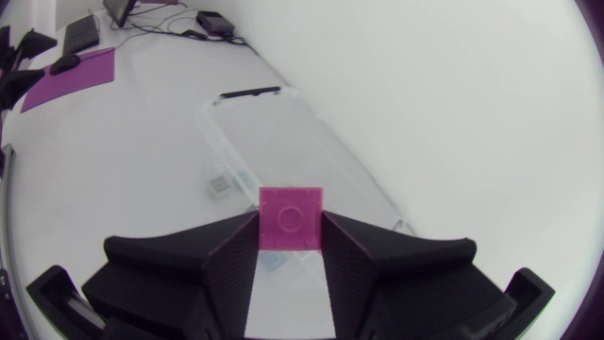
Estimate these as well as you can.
(1) Kindly provide the distance between the brick at (291,219) and the container at (284,133). Tell me briefly.
Solution: Just about 29.7 cm.
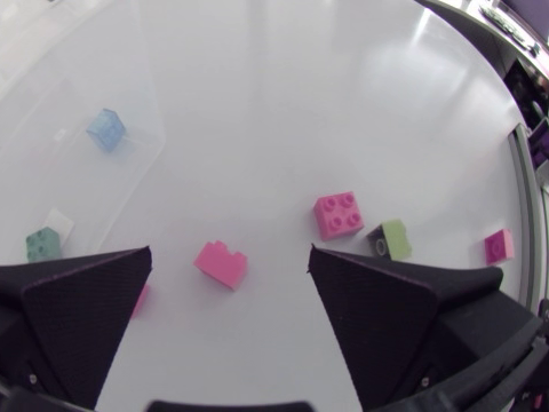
(2) Kindly provide the distance between the spot at pixel (40,156) and the green brick at (42,243). Tell me briefly.
Solution: Just about 13.8 cm.
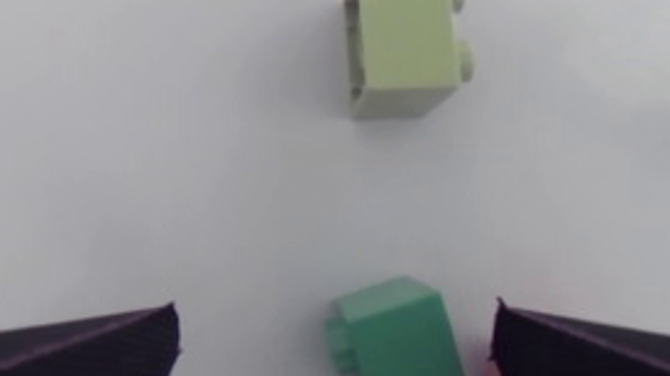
(3) Kindly provide the distance between the green brick at (404,365) and the spot at pixel (519,18). Tell me briefly.
Solution: Just about 9.6 cm.
